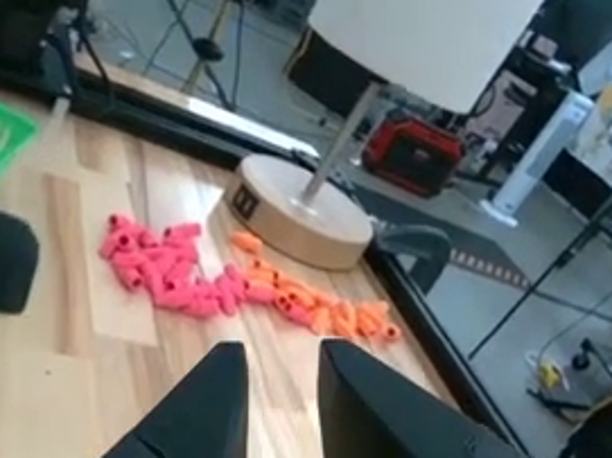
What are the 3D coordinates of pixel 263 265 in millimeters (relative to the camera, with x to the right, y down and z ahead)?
(-35, 28, 567)

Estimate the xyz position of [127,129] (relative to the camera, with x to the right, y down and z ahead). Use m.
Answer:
(-0.168, -0.093, 0.675)

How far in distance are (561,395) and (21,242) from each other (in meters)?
2.798

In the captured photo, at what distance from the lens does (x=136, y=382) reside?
38.9 cm

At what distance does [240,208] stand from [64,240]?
19.9 centimetres

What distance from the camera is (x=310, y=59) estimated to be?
4.132 meters

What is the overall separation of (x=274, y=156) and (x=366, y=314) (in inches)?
10.16

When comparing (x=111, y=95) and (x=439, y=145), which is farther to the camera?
(x=439, y=145)

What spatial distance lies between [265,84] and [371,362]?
12.593 ft

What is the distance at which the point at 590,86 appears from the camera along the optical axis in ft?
14.655

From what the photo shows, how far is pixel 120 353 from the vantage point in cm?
40.4

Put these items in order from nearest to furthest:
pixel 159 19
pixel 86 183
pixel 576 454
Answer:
pixel 86 183 < pixel 576 454 < pixel 159 19

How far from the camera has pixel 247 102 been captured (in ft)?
11.170

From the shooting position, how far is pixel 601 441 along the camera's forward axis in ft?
7.404

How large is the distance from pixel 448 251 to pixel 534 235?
3930 mm

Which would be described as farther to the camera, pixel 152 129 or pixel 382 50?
pixel 152 129

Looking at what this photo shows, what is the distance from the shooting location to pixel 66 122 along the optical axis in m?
0.625

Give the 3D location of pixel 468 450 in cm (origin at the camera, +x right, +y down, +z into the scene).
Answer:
(1.5, 2.1, 7.2)

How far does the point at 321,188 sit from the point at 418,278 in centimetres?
13.1

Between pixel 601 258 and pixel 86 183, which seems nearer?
pixel 86 183

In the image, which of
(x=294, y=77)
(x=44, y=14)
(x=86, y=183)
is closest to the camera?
(x=86, y=183)

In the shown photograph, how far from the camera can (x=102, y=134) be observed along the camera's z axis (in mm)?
644

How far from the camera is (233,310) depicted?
19.71 inches
